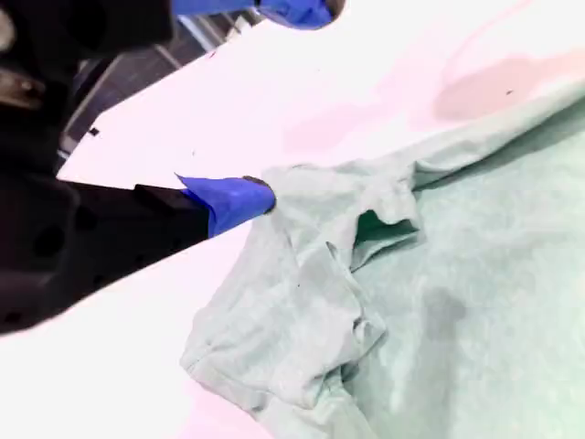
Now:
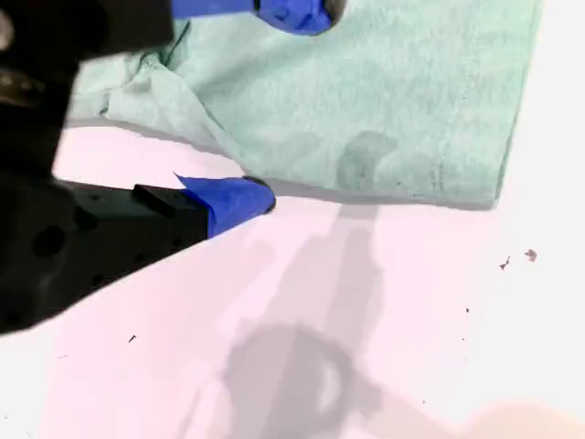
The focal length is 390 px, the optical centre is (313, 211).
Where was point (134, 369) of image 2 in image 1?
out of view
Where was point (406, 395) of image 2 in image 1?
out of view
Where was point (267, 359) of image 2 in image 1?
out of view
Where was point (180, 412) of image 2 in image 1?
out of view
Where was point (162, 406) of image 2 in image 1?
out of view
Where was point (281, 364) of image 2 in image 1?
out of view
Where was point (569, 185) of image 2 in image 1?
out of view
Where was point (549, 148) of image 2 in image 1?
out of view
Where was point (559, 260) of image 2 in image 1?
out of view
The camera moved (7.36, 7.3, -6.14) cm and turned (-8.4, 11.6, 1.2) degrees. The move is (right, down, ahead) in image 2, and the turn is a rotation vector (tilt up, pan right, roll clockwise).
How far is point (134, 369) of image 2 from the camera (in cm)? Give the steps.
Same point in image 1: out of view, so can't triangulate
Depth by eye ≈ 20.0 cm
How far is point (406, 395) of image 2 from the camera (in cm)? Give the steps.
Same point in image 1: out of view, so can't triangulate
Depth by eye ≈ 12.3 cm
